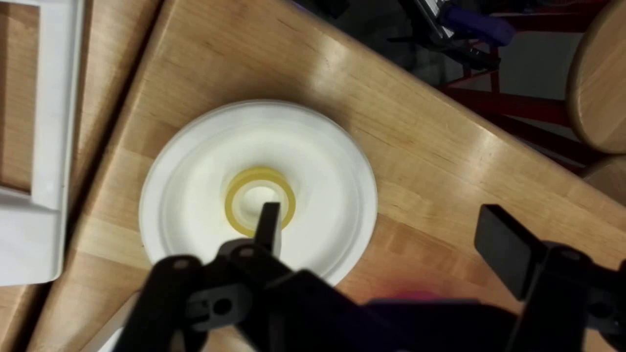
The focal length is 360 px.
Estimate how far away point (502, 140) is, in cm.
28.7
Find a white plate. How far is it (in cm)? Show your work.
Pixel: (338, 195)
Opposite edges: (147, 174), (377, 201)
Apparent size = sqrt((377 - 147)^2 + (201 - 174)^2) = 232 px
True size: about 14.8 cm
Distance = focal length * true size / apparent size = 360 * 14.8 / 232 = 23.0 cm
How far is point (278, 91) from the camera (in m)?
0.232
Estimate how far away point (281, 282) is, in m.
0.092
